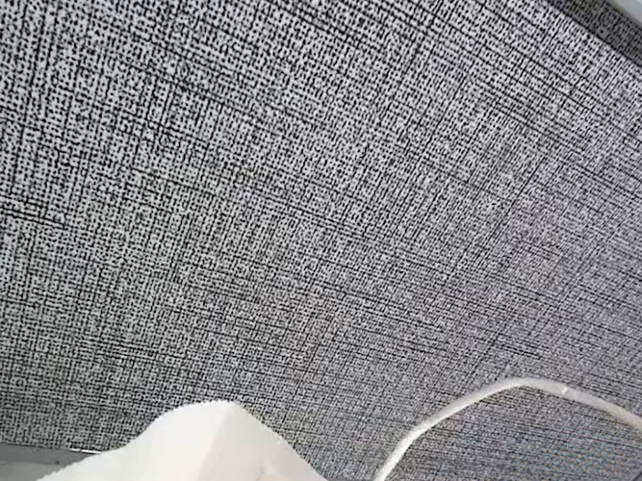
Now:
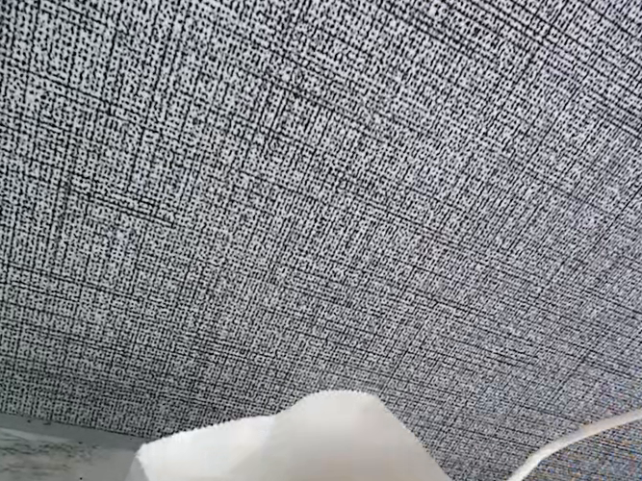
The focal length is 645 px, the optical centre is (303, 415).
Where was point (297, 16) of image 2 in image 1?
[177, 8]
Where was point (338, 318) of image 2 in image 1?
[247, 315]
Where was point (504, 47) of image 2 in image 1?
[390, 37]
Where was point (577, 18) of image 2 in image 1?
[458, 8]
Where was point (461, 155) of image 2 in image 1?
[357, 146]
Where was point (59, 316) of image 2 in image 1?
out of view
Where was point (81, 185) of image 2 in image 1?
out of view
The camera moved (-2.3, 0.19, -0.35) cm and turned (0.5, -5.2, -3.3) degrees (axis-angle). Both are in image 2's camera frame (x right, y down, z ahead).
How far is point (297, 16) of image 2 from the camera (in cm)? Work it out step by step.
In image 1: (177, 8)
Lens distortion: small, but non-square pixels can throw off triangulation
Estimated depth ≈ 39.0 cm
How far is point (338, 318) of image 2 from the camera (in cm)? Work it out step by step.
In image 1: (247, 315)
Lens distortion: small, but non-square pixels can throw off triangulation
Estimated depth ≈ 53.5 cm
